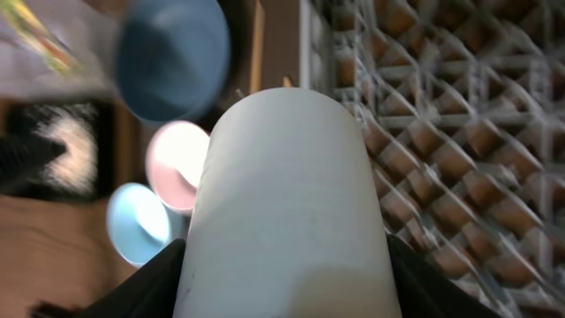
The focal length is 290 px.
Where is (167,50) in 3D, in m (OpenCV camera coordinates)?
(-0.176, -0.167, 0.445)

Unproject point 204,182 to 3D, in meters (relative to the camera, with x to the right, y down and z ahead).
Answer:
(-0.024, 0.008, 0.091)

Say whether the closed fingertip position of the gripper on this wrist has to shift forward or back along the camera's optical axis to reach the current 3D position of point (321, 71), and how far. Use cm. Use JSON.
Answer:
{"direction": "forward", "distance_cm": 20.7}

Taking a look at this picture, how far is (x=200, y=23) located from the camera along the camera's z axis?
1.374 ft

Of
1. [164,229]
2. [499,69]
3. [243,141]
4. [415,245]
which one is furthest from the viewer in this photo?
[164,229]

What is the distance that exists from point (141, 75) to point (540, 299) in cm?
56.7

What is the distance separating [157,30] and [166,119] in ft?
0.486

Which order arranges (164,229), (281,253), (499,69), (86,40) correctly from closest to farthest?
(281,253)
(499,69)
(164,229)
(86,40)

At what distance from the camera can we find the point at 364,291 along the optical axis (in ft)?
0.218

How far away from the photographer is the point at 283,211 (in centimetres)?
7.2

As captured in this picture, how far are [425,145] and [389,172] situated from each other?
0.048 meters

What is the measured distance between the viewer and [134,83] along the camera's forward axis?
44.0cm

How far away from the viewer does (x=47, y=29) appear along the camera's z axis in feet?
1.421

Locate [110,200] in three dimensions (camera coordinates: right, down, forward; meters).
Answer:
(-0.299, 0.075, 0.504)

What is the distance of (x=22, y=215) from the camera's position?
0.607 meters

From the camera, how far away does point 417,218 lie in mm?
318

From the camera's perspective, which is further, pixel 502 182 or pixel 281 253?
pixel 502 182

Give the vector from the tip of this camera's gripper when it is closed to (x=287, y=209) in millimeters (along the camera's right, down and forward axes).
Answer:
(2, -22, -23)

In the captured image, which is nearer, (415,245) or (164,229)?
(415,245)

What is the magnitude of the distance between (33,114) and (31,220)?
22.1 cm

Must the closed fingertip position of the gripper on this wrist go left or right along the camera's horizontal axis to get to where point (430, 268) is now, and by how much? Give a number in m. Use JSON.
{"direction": "right", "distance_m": 0.040}

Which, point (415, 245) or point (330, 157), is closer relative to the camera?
point (330, 157)

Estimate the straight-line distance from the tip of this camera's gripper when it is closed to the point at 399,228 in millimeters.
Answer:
272

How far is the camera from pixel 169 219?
41.2 cm

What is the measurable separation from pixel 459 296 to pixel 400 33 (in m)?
0.321

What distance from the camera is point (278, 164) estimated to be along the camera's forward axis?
0.079 m

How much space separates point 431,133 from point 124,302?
12.59 inches
